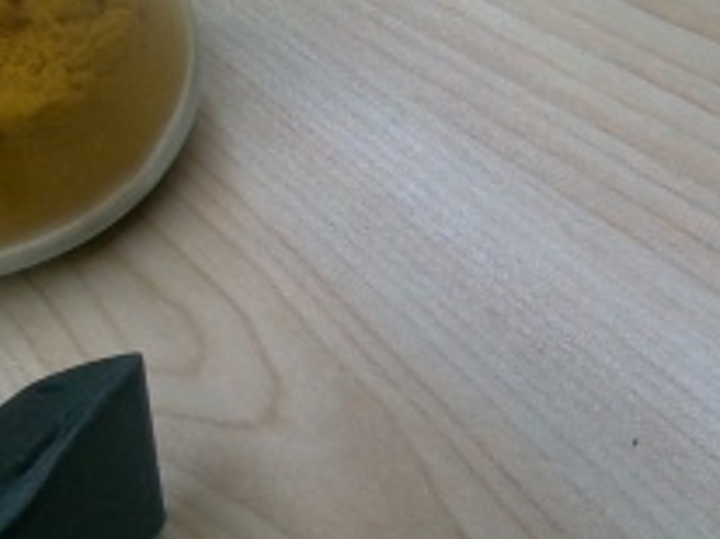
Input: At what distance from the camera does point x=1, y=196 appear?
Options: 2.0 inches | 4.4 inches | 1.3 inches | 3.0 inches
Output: 4.4 inches
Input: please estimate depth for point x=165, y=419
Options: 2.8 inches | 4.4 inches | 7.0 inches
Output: 4.4 inches
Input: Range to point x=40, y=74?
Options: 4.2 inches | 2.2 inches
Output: 4.2 inches
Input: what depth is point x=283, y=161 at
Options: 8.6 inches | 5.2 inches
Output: 5.2 inches
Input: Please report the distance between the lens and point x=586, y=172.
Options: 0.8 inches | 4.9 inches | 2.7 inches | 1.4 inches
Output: 4.9 inches
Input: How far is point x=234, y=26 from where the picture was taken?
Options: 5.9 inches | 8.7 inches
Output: 5.9 inches
